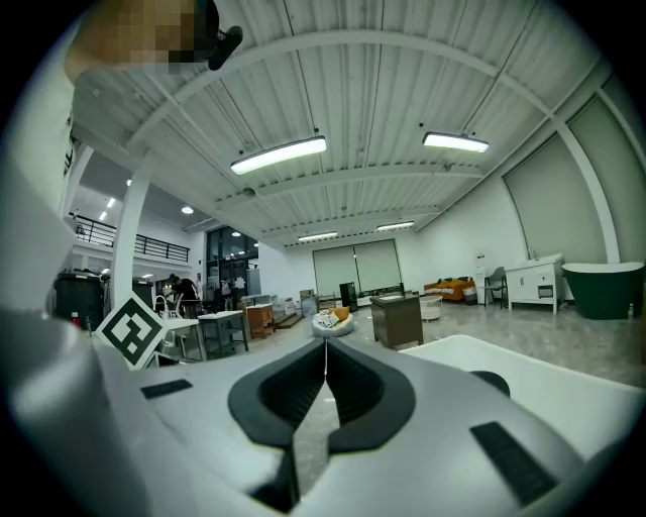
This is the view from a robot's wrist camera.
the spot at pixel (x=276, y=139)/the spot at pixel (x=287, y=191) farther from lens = the spot at pixel (x=287, y=191)
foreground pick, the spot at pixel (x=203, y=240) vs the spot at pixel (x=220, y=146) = the spot at pixel (x=220, y=146)
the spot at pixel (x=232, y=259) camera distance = 5.6 m
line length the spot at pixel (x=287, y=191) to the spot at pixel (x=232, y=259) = 4.5 m
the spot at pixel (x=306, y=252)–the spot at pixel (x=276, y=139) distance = 4.3 m
